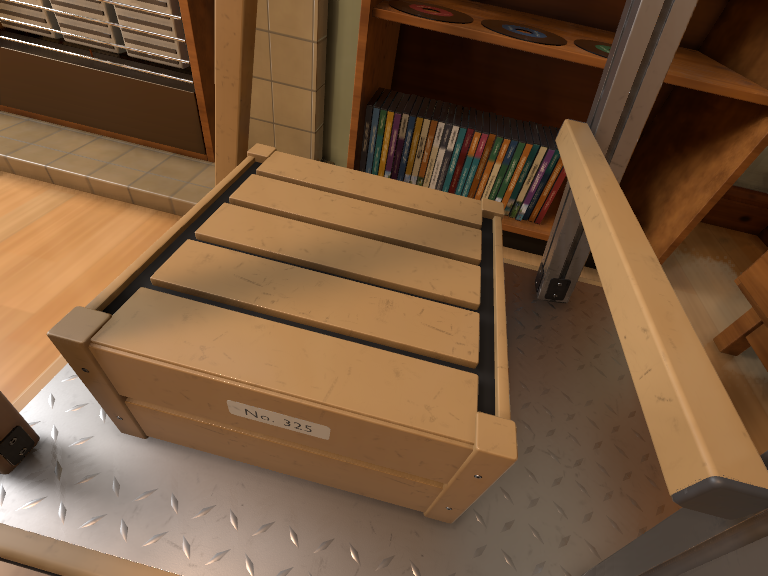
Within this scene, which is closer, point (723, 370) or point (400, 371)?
point (400, 371)

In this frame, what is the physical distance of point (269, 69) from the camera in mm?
884

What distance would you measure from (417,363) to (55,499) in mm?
338

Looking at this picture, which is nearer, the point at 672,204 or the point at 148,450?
the point at 148,450

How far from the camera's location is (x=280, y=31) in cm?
82.7

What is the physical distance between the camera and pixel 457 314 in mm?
342

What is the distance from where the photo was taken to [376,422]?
0.860 ft

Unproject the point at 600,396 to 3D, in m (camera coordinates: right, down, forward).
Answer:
(0.283, 0.142, 0.496)

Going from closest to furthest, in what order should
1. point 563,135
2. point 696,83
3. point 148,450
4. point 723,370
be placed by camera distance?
point 148,450 → point 563,135 → point 696,83 → point 723,370

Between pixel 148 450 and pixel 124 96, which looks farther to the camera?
pixel 124 96

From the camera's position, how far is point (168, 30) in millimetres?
839

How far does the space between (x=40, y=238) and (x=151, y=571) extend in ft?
2.517

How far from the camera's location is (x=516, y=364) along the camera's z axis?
1.682ft

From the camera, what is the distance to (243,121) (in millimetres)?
530

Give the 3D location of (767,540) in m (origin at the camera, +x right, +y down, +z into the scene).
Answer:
(0.163, 0.107, 0.161)

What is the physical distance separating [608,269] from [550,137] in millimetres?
717

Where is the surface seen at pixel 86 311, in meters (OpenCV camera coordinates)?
(-0.222, 0.018, 0.283)

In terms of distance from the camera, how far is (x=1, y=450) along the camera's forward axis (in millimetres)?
315

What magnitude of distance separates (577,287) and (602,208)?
0.386 meters

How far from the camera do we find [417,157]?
0.901 meters

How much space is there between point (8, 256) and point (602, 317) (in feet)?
3.551

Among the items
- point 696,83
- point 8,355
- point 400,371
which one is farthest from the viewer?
point 696,83

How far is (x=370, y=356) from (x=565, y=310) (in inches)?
16.95
